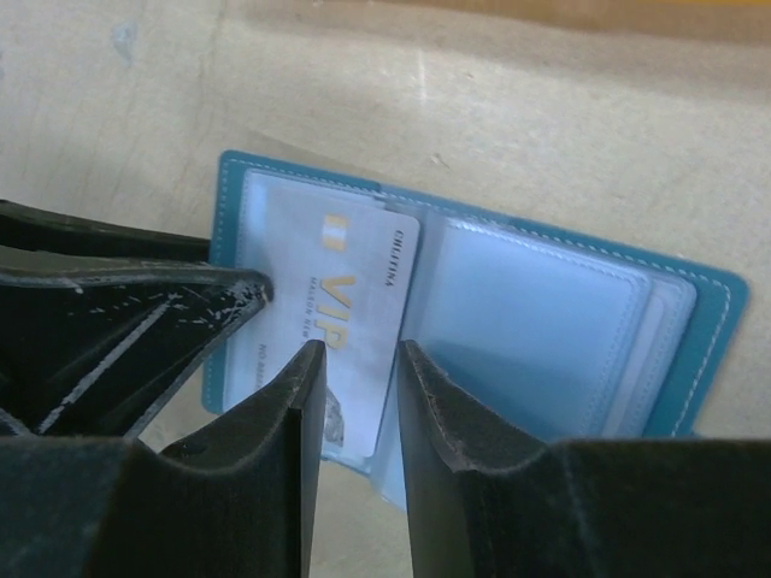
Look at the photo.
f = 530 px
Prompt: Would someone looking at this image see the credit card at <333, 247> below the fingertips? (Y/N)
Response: N

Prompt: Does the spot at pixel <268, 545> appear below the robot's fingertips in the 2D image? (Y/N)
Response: Y

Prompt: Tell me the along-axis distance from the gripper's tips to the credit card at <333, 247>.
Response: 3.8 cm

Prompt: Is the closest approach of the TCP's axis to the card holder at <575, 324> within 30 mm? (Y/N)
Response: N

